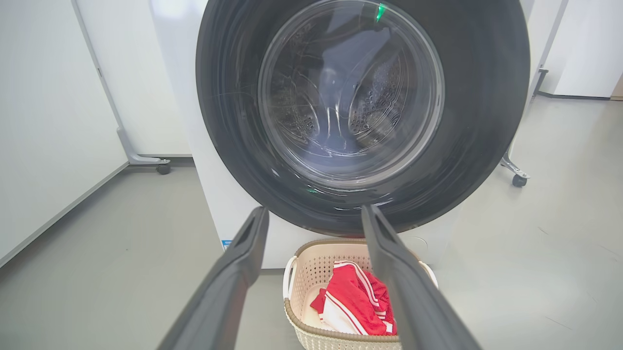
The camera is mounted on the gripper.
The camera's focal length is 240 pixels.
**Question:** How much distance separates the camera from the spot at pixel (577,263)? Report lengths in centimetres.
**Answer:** 64.7 centimetres

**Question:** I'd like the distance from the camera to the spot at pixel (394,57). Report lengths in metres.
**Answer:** 0.380 metres

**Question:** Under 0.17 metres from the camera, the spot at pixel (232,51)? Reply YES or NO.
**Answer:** NO

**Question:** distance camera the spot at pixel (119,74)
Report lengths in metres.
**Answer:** 0.876 metres

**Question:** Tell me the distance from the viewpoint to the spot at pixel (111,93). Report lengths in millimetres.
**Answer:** 914 millimetres

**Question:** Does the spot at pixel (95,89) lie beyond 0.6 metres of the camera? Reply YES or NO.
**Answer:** YES

